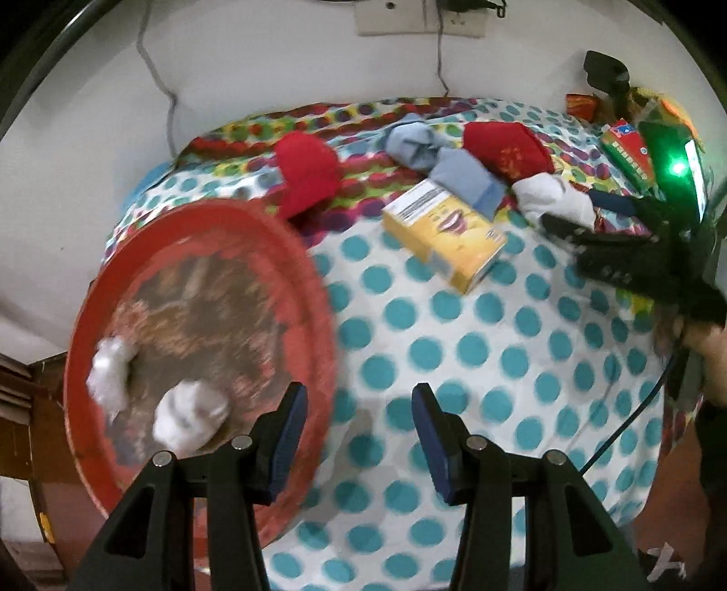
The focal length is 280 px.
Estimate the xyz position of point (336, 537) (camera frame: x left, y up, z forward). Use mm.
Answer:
(15, -152, 144)

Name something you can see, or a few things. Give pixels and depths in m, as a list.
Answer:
- white sock (555, 200): 0.174 m
- red tray (200, 346): 0.209 m

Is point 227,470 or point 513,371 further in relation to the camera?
point 513,371

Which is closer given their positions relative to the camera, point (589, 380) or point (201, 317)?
point (589, 380)

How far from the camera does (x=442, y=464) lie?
0.237 ft

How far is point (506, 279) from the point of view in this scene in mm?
198

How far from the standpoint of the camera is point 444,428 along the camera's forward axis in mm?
83

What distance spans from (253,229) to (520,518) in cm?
31.4

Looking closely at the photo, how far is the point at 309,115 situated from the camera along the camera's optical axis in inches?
11.98

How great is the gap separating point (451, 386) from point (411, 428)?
0.04 metres

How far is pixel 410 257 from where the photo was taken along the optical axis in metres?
0.22

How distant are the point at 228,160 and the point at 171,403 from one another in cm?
30.2

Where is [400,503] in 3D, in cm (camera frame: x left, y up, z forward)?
(-2.7, -12.4, 15.0)

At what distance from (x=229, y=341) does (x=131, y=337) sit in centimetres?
13.7

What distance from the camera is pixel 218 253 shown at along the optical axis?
24.3 cm

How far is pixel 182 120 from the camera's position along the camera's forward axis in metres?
0.26

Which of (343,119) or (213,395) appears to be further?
(343,119)

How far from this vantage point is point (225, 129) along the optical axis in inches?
10.98
